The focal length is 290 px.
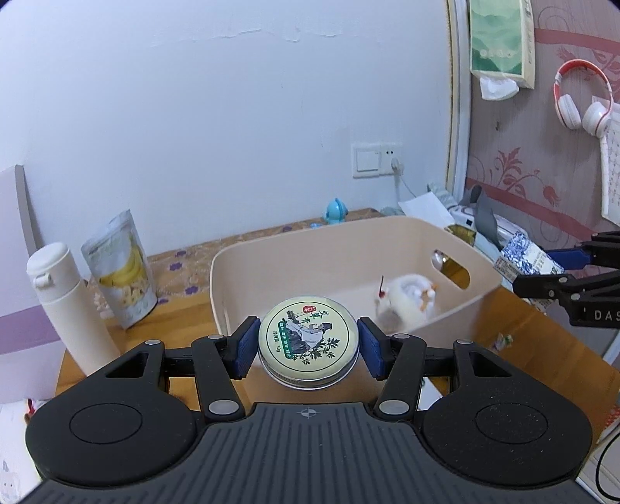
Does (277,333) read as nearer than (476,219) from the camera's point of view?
Yes

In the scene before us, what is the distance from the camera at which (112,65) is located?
1.221 ft

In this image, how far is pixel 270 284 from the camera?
1.246ft

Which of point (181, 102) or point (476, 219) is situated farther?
point (476, 219)

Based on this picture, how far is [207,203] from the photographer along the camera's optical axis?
0.595 meters

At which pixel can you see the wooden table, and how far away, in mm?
(522,333), 326 mm

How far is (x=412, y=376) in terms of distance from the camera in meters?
0.074

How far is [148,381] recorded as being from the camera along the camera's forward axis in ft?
0.217

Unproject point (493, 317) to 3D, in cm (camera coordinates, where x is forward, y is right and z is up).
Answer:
(36.6, 28.1, -9.6)

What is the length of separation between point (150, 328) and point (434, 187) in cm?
87.0

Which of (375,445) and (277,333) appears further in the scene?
(277,333)

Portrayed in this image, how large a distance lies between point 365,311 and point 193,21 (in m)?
0.626

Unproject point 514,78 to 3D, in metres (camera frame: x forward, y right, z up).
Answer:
(0.477, 0.508, 0.431)

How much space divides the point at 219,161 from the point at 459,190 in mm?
764

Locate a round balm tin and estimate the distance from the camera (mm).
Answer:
(308, 342), 128 mm

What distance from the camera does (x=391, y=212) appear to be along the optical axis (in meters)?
0.806

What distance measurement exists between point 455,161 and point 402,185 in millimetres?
234

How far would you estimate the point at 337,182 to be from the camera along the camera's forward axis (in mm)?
718

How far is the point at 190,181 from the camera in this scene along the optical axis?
0.559m
